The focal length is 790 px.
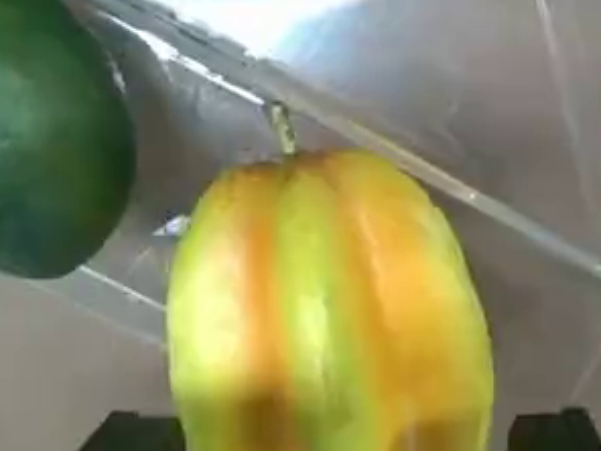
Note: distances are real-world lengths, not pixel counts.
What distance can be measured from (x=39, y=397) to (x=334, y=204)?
0.463 ft

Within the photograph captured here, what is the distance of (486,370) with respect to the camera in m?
0.181

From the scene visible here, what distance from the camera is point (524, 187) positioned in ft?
0.791

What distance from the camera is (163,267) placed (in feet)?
0.825

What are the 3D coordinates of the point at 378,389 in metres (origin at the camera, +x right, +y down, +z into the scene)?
(0.016, 0.033, 0.162)

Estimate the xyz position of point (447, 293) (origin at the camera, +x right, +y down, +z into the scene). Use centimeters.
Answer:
(3.3, 1.5, 17.4)

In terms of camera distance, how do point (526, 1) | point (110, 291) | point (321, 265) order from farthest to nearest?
point (110, 291), point (526, 1), point (321, 265)

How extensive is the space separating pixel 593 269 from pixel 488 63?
7.5 cm

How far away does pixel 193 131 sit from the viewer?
0.796ft

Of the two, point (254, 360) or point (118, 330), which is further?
point (118, 330)

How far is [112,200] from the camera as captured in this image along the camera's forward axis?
18.0cm

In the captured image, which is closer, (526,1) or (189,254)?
(189,254)

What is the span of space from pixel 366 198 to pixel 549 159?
9.3cm

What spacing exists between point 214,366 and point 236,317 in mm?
12

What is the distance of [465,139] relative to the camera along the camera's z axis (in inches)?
9.40

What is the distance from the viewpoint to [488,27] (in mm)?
232

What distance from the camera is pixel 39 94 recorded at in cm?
16.5

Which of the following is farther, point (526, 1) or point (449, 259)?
point (526, 1)

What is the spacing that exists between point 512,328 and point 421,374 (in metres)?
0.093

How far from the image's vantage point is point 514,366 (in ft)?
0.830

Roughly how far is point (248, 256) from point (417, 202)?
41 mm

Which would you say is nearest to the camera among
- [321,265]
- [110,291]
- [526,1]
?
[321,265]

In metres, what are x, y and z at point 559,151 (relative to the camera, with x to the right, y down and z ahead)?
(0.081, -0.023, 0.238)
